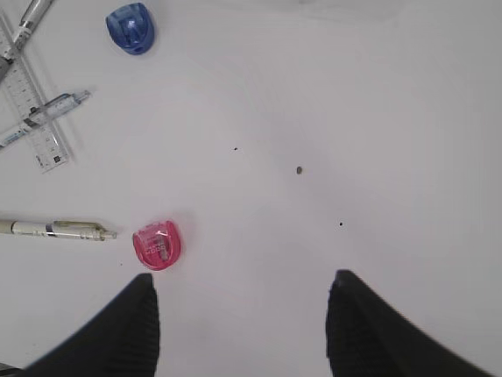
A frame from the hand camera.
Question: For my lab report, what is the width of the pink pencil sharpener? Tell me briefly.
Answer: The estimated width of the pink pencil sharpener is 3.9 cm.

Question: What is the distance between the camera and the pink pencil sharpener? Tell me briefly.
Answer: In camera coordinates, the pink pencil sharpener has a depth of 37.1 cm.

